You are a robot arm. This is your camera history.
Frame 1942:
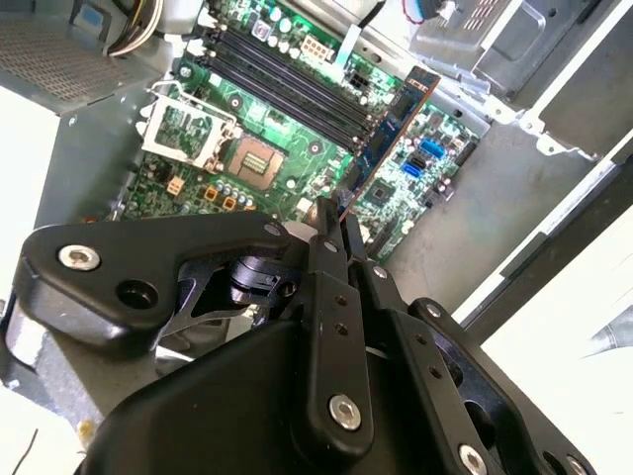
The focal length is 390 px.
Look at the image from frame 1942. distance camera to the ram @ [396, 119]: 15.2 cm
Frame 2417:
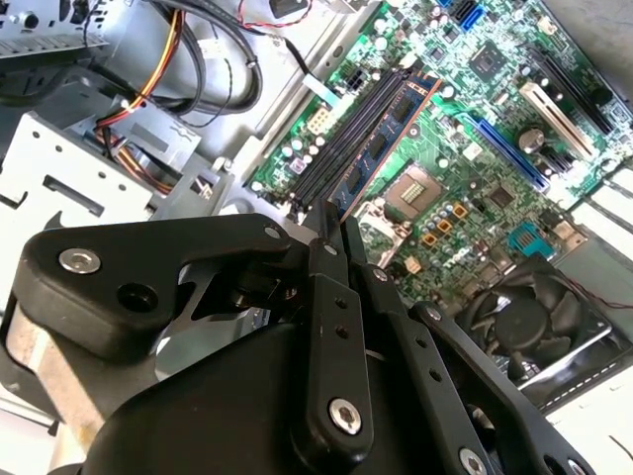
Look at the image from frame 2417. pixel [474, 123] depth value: 31.5 cm
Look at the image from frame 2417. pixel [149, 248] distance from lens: 8.2 cm
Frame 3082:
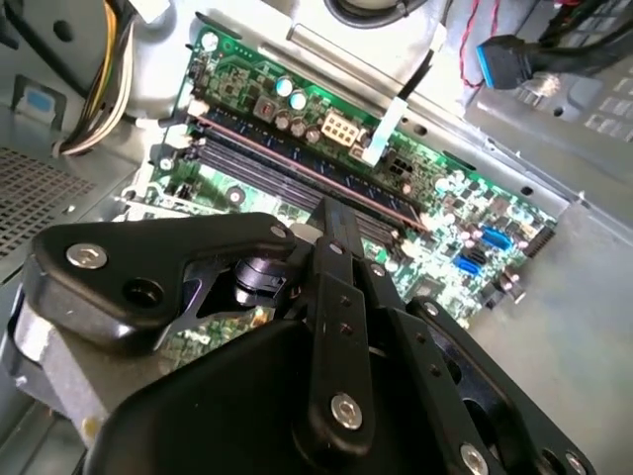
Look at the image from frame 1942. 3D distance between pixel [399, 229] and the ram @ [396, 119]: 23.3 cm
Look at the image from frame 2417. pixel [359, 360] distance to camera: 7.6 cm
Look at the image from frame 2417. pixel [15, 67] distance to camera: 19.9 cm
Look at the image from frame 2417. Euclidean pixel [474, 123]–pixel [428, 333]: 26.5 cm
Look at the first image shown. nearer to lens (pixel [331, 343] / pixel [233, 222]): pixel [331, 343]
